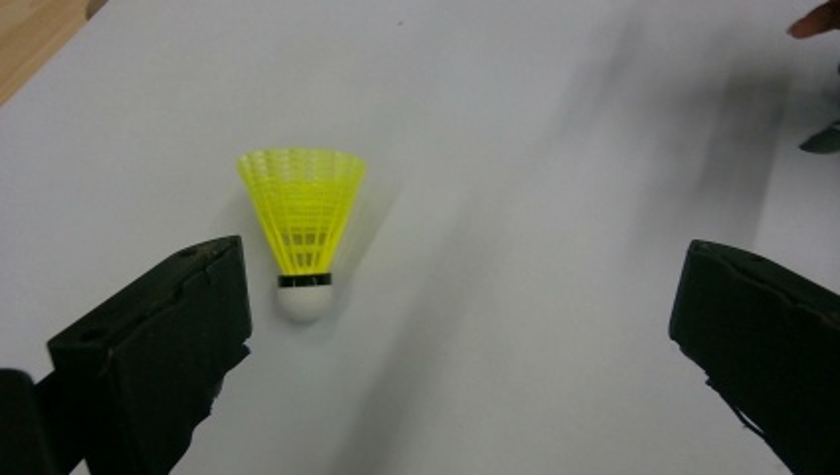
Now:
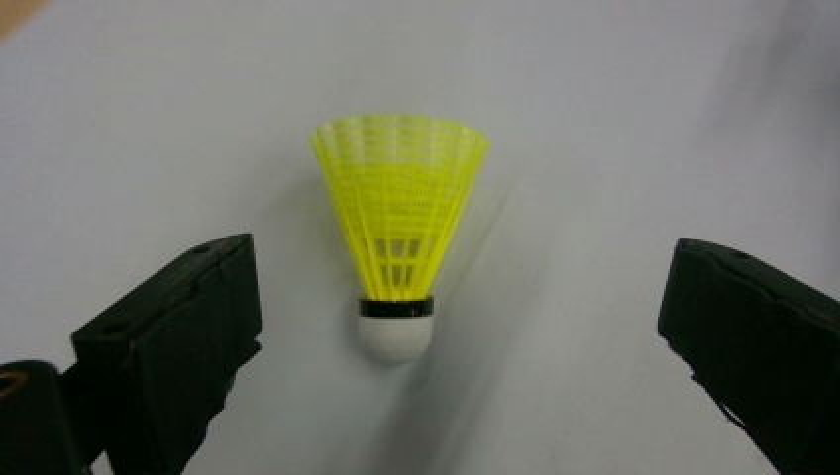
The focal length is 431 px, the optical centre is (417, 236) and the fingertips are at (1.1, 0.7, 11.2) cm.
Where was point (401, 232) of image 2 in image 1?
[298, 227]
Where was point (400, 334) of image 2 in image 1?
[305, 298]
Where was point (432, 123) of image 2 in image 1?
[312, 152]
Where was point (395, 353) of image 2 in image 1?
[302, 312]
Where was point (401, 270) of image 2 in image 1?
[302, 253]
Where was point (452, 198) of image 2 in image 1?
[335, 202]
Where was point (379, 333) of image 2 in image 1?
[290, 298]
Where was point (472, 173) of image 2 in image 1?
[351, 184]
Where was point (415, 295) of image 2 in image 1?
[315, 270]
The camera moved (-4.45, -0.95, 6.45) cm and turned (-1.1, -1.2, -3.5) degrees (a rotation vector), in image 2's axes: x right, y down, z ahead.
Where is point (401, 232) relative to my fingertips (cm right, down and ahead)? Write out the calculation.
Match in image 1: (298, 227)
Lens distortion: small
Without the rotation = (298, 227) rotated by (1.1, 1.2, 3.5) degrees = (309, 212)
Parallax in x = 309 - 401 = -92 px
Pixels from centre = 309 - 417 = -108 px
Depth = (focal length * move right - pixels from centre * move ahead) / parallax = (431 * (-4.45) - (-108) * 6.45) / (-92) = (-1917.95 - (-696.6)) / (-92) = -1221.35 / (-92) = 13.3 cm
Right of the camera = (x - centre x) * depth / focal length = (401 - 417) * 13.3 / 431 = -0.5 cm
Down from the camera = (y - centre y) * depth / focal length = (232 - 236) * 13.3 / 431 = -0.1 cm
From the fingertips = (right, down, depth) - fingertips = (-0.5, -0.1, 13.3) - (1.1, 0.7, 11.2) = (-1.6, -0.8, 2.1) cm
Would closing now pinch that exact spot? no
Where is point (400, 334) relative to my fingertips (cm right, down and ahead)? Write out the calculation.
Match in image 1: (305, 298)
Lens distortion: small
Without the rotation = (305, 298) rotated by (1.1, 1.2, 3.5) degrees = (312, 283)
Parallax in x = 312 - 400 = -88 px
Pixels from centre = 312 - 417 = -105 px
Depth = (focal length * move right - pixels from centre * move ahead) / parallax = (431 * (-4.45) - (-105) * 6.45) / (-88) = (-1917.95 - (-677.25)) / (-88) = -1240.7 / (-88) = 14.1 cm
Right of the camera = (x - centre x) * depth / focal length = (400 - 417) * 14.1 / 431 = -0.6 cm
Down from the camera = (y - centre y) * depth / focal length = (334 - 236) * 14.1 / 431 = 3.2 cm
From the fingertips = (right, down, depth) - fingertips = (-0.6, 3.2, 14.1) - (1.1, 0.7, 11.2) = (-1.7, 2.5, 2.9) cm
Would closing now pinch that exact spot? no
